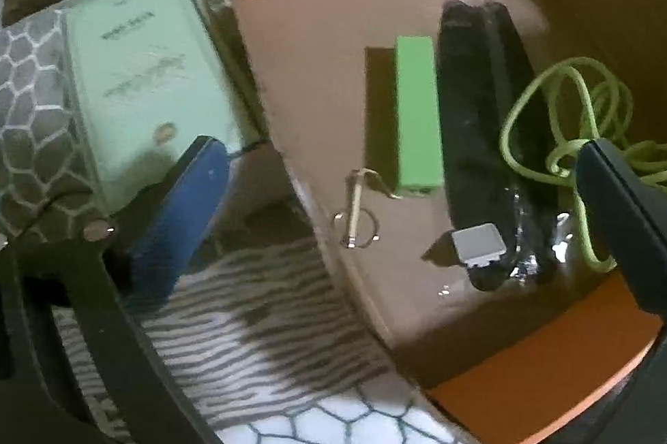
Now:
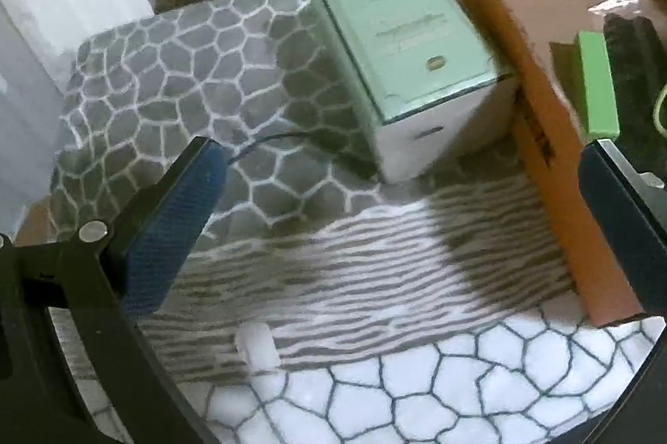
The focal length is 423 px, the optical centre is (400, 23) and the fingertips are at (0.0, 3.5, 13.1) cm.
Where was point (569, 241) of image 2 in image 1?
[369, 323]
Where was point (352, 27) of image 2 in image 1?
[84, 82]
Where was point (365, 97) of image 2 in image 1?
[93, 179]
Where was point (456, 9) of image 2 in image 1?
[204, 45]
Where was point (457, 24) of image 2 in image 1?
[201, 71]
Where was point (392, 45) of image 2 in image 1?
[120, 107]
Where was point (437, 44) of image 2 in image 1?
[170, 104]
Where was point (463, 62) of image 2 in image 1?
[199, 129]
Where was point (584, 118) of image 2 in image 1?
[394, 164]
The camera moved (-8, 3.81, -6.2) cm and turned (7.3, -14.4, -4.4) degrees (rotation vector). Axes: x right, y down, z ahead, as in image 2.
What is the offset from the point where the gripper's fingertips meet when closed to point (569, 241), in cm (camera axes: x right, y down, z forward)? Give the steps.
Same point in image 1: (369, 323)
Lens distortion: too large to triangulate
Depth by eye: about 20.2 cm
Right of the camera: about 9.6 cm
Down from the camera: about 12.4 cm
From the fingertips = (right, down, depth) - fingertips = (9.6, 12.4, 20.2) - (0.0, 3.5, 13.1) = (9.6, 8.9, 7.1) cm
Would the fingertips close on that exact spot? no
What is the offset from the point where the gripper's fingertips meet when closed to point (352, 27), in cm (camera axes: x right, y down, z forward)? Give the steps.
Same point in image 1: (84, 82)
Lens distortion: too large to triangulate
Depth by eye: about 24.7 cm
Right of the camera = (x - centre x) * depth / focal length = (352 - 400) * 24.7 / 423 = -2.8 cm
Down from the camera = (y - centre y) * depth / focal length = (27 - 23) * 24.7 / 423 = 0.2 cm
From the fingertips = (right, down, depth) - fingertips = (-2.8, 0.2, 24.7) - (0.0, 3.5, 13.1) = (-2.8, -3.3, 11.6) cm
Would the fingertips close on that exact spot? no
